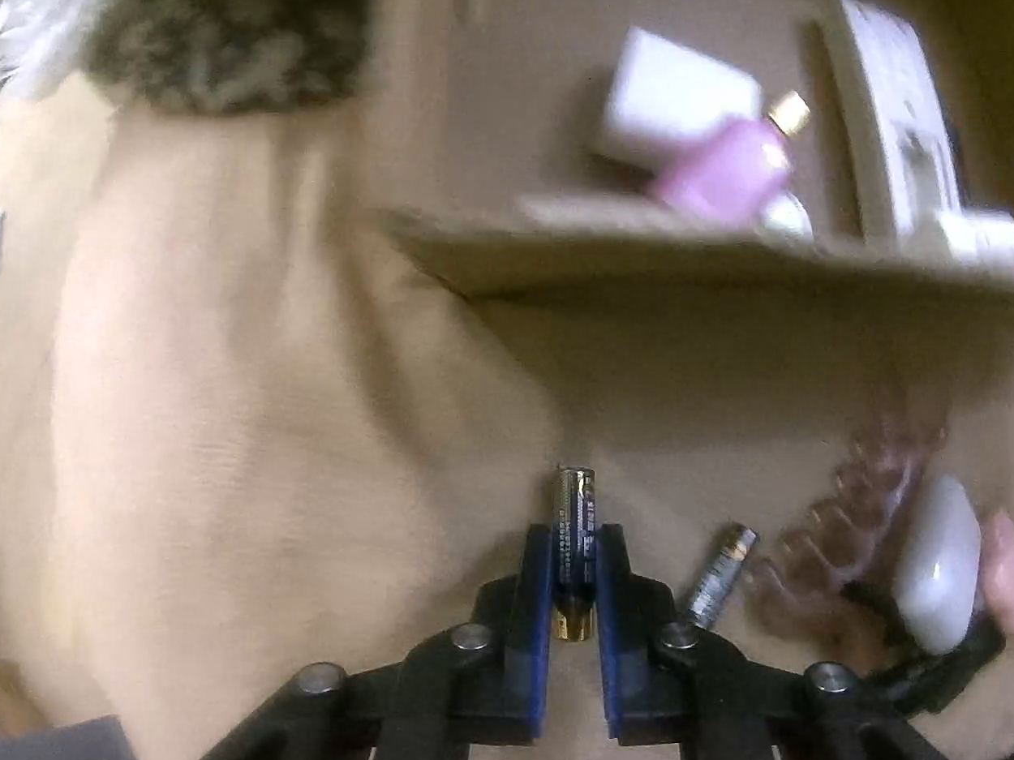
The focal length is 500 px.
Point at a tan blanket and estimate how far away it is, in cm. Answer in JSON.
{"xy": [213, 422], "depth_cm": 11.7}
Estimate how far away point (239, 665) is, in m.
0.10
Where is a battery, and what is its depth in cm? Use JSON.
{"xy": [574, 546], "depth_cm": 11.2}
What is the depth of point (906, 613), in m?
0.10
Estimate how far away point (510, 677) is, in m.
0.07
